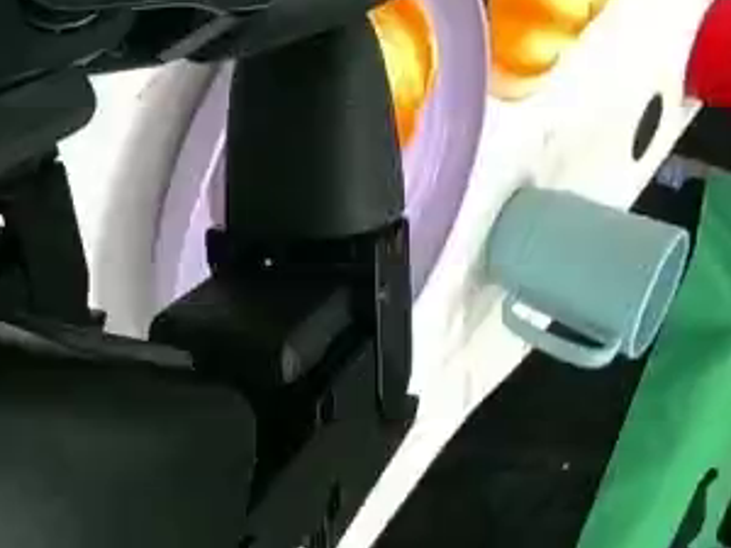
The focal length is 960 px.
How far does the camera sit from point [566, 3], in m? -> Approximately 0.438 m.
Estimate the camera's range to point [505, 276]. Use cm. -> The camera is 59.0 cm from point [505, 276].
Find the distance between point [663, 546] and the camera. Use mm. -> Looks like 1065 mm.
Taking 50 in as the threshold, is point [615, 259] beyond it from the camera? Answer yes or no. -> no
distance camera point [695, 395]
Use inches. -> 42.0 in.
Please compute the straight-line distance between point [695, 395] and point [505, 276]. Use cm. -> I get 55.8 cm.
